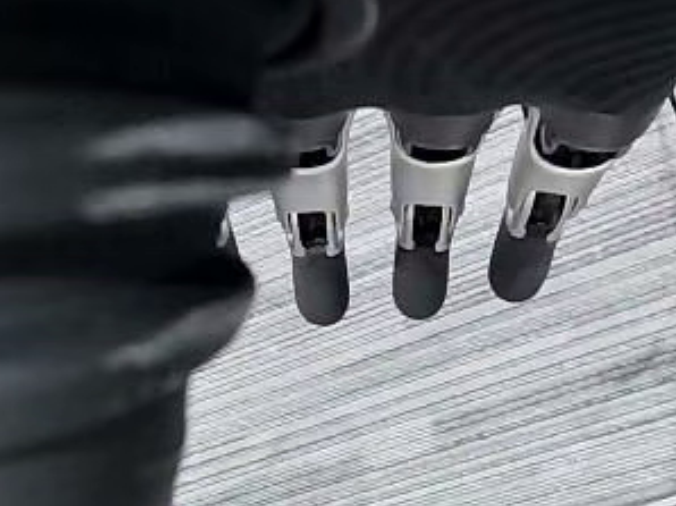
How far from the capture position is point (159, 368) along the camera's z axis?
5.7 centimetres

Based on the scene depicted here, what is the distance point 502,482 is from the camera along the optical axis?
53.0cm

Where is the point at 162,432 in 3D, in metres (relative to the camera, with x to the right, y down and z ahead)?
(-0.016, 0.016, 0.060)

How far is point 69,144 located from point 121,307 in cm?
1.2

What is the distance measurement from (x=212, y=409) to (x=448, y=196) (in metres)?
0.554

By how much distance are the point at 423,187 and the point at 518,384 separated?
443 millimetres

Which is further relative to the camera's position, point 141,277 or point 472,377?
point 472,377

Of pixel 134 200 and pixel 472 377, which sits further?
pixel 472 377

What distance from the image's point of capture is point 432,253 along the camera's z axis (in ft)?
0.543

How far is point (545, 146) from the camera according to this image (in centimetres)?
11.9

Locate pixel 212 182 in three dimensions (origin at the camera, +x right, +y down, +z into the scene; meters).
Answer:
(-0.010, -0.005, 0.055)

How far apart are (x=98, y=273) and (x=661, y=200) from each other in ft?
1.839

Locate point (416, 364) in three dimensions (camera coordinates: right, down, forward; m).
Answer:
(0.068, 0.097, 0.583)

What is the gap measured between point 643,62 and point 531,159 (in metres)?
0.054

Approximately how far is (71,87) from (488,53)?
39 millimetres

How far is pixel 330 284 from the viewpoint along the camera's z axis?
171 millimetres

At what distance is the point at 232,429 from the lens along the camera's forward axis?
63.9 cm

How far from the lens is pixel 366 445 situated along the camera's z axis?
582mm

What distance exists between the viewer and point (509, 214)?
15.1cm

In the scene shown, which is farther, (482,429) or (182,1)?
(482,429)

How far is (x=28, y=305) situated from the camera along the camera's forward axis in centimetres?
4.9
